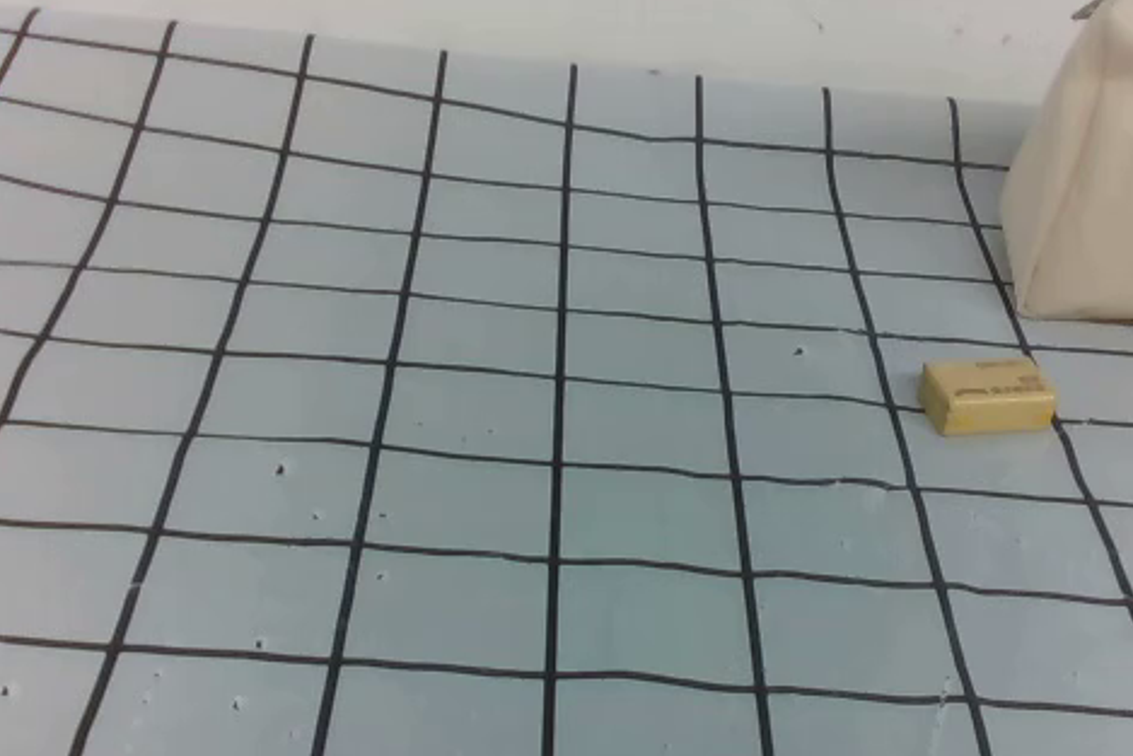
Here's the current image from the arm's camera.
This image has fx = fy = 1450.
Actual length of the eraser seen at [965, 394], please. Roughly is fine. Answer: Taking its longest dimension, the eraser seen at [965, 394] measures about 4 cm.
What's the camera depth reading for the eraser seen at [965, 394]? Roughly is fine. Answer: The eraser seen at [965, 394] has a depth from the camera of 41 cm.
